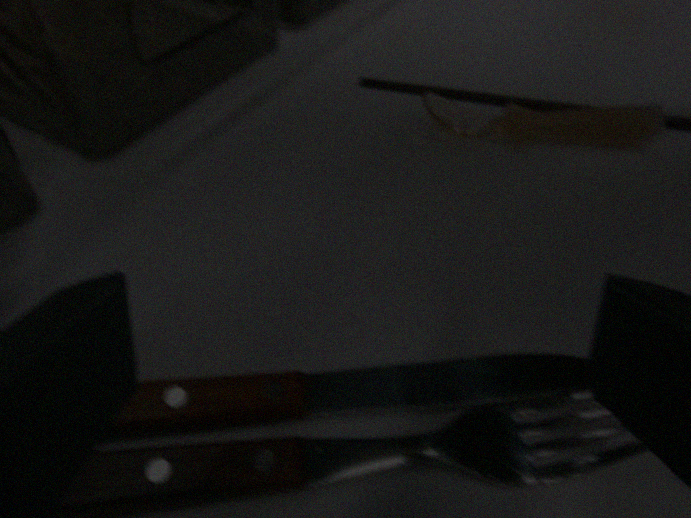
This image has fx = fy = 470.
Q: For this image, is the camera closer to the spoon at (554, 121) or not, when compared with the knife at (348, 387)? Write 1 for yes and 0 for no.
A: 0
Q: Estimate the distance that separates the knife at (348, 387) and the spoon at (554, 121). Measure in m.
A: about 0.184 m
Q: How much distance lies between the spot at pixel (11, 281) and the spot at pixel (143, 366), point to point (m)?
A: about 0.062 m
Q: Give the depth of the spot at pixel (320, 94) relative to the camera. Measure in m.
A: about 0.262 m
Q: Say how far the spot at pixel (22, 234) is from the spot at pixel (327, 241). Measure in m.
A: about 0.118 m
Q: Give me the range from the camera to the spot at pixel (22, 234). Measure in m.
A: about 0.173 m
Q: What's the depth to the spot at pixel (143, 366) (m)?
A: about 0.145 m
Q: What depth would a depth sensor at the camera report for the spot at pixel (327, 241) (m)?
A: about 0.190 m
